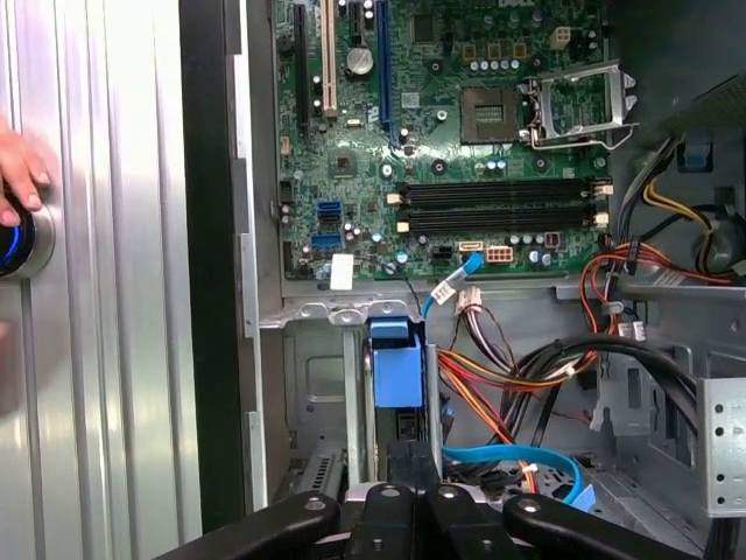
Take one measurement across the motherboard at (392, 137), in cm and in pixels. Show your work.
Actual size: about 22.0 cm
Edges: (279, 140), (582, 134)
Size in the image = sqrt((582 - 279)^2 + (140 - 134)^2) = 303 px
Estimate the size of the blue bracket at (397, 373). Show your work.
Actual size: about 4.0 cm
Edges: (394, 319), (400, 407)
Size in the image = sqrt((400 - 394)^2 + (407 - 319)^2) = 88 px
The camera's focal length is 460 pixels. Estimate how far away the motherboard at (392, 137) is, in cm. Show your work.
Depth = focal length * actual size / size in the image = 460 * 22.0 / 303 = 33.4 cm
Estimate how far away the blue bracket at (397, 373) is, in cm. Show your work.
Depth = focal length * actual size / size in the image = 460 * 4.0 / 88 = 20.9 cm
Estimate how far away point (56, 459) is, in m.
0.373
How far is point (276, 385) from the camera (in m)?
0.334
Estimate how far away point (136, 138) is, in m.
0.369
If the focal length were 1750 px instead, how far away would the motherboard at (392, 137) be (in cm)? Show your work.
Depth = focal length * actual size / size in the image = 1750 * 22.0 / 303 = 127.1 cm
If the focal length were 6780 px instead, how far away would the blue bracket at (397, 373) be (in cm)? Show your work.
Depth = focal length * actual size / size in the image = 6780 * 4.0 / 88 = 308.2 cm
